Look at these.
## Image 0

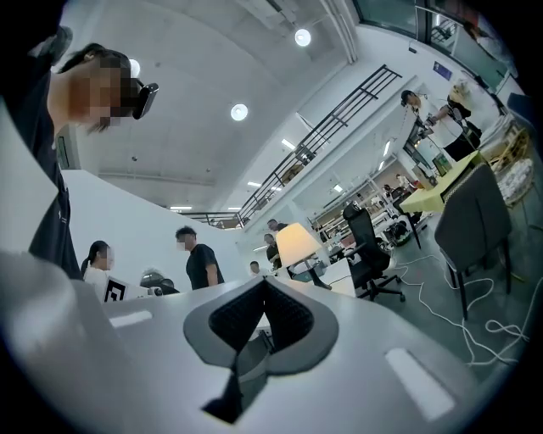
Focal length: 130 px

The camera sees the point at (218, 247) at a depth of 250 cm.
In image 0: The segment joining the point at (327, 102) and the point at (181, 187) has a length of 704 cm.
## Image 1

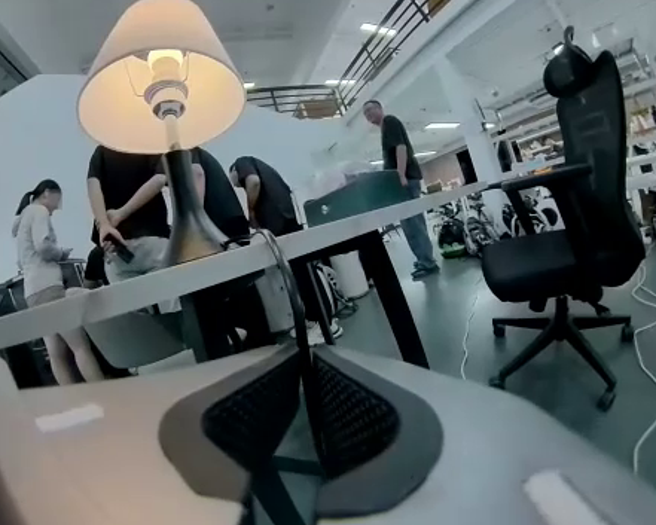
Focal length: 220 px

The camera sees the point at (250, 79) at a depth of 529 cm.
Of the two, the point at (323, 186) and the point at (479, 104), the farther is the point at (479, 104).
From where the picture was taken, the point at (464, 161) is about 384 cm away.
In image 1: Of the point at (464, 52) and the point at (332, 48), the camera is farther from the point at (332, 48).
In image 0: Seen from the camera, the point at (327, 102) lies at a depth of 308 cm.
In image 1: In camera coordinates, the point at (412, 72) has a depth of 238 cm.
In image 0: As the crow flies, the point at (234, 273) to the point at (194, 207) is 628 cm.
